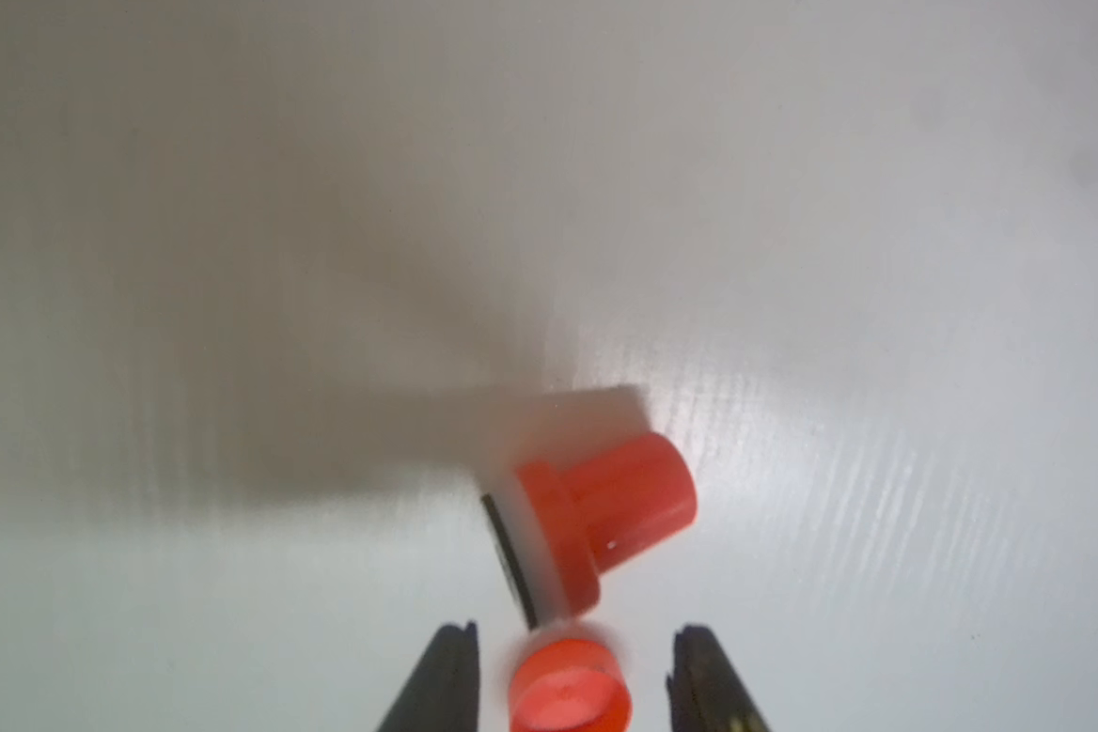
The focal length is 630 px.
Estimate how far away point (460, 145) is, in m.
0.102
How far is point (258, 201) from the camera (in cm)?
9.9
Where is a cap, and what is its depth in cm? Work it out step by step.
Pixel: (570, 697)
Endpoints: (510, 726), (623, 683)
Apparent size = √((623 − 510)² + (726 − 683)²) = 121 px
True size ≈ 2.5 cm
Distance from the camera = focal length × true size / apparent size = 630 × 2.5 / 121 = 13.0 cm
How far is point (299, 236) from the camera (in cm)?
10.2
